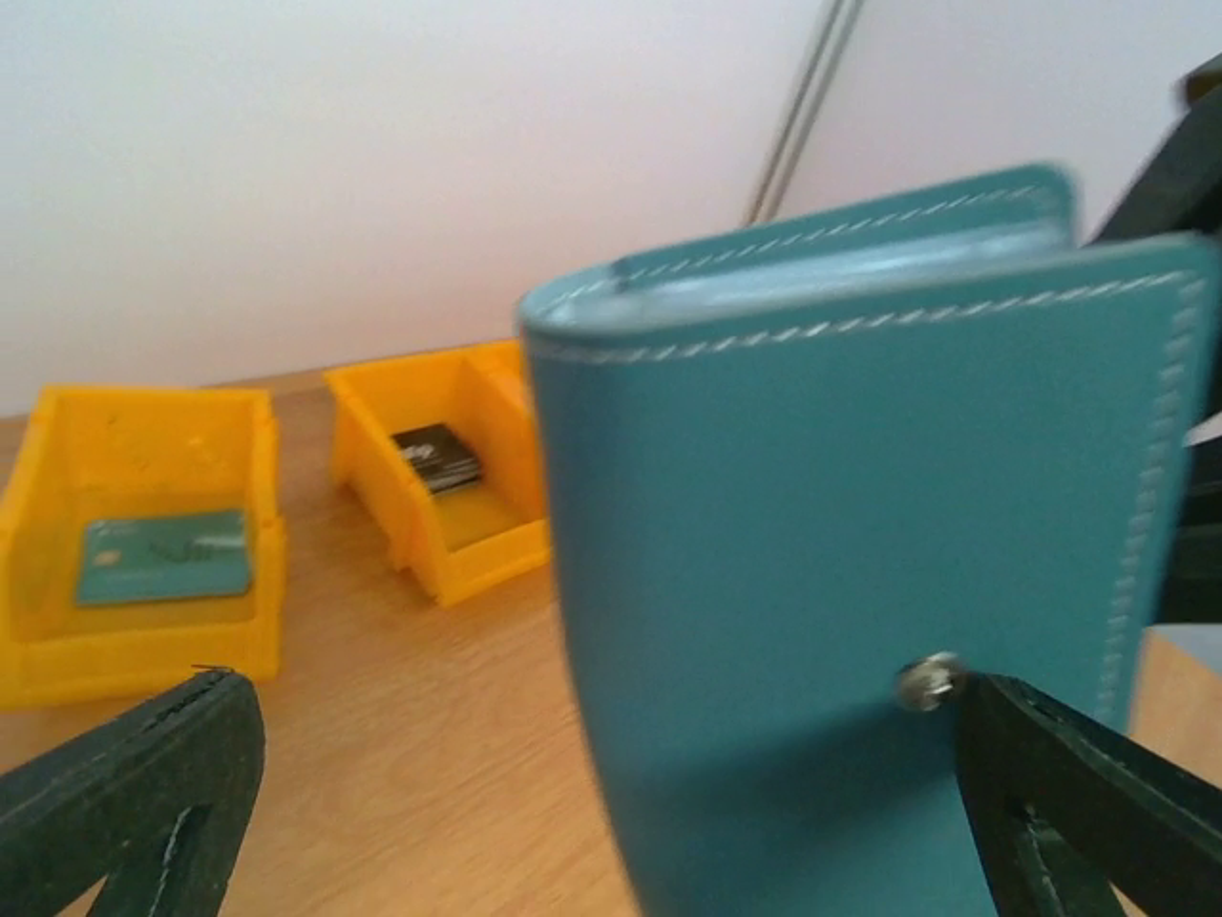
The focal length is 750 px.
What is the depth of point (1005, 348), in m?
0.070
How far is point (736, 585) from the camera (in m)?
0.080
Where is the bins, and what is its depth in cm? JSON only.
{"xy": [58, 652], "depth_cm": 33.6}
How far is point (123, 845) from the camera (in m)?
0.069
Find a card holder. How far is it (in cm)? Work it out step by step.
Location: (860, 518)
Opposite edges: (562, 606), (1176, 516)
Apparent size = √((1176 − 562)² + (606 − 516)²) = 621 px
Actual size ≈ 6.9 cm
Depth = focal length × actual size ÷ apparent size = 750 × 6.9 ÷ 621 = 8.3 cm
